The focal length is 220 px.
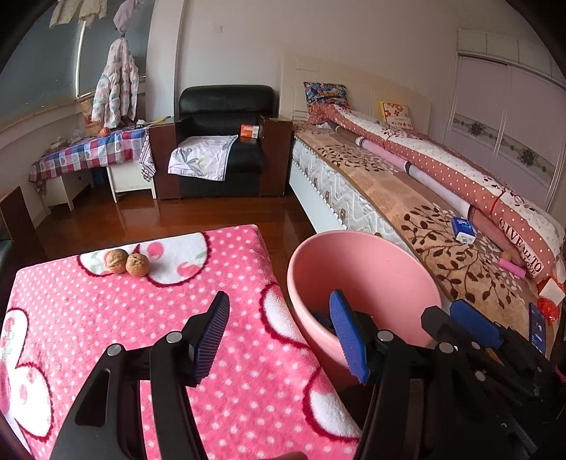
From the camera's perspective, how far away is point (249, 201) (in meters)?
1.455

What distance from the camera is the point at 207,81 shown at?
4.789 ft

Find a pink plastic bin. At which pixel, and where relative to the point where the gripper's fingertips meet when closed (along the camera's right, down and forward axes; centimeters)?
(361, 269), offset (14.3, 1.7, 23.8)

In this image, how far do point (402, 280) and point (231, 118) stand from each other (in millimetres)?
1664

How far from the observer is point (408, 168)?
722 millimetres

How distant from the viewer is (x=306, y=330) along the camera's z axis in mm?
229

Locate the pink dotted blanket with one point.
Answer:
(88,318)

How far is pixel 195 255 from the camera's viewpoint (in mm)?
307

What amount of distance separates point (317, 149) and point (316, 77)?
1134 millimetres

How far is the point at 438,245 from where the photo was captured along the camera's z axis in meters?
0.393

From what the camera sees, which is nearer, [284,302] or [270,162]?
[284,302]

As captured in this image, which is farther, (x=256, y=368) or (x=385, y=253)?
(x=385, y=253)

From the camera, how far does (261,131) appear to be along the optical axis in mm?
1292

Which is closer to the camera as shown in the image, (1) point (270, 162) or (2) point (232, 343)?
(2) point (232, 343)

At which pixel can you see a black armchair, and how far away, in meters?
(244,156), 1.279 meters

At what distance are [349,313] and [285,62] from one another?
2.009 meters

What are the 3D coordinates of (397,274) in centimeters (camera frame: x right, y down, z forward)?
(20.0, 6.0, 33.6)

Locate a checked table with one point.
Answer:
(91, 152)

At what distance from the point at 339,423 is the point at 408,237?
43.3 centimetres

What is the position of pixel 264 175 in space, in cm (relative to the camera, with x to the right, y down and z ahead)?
(-11.2, -42.6, 139.8)

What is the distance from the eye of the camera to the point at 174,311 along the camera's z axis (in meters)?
0.235
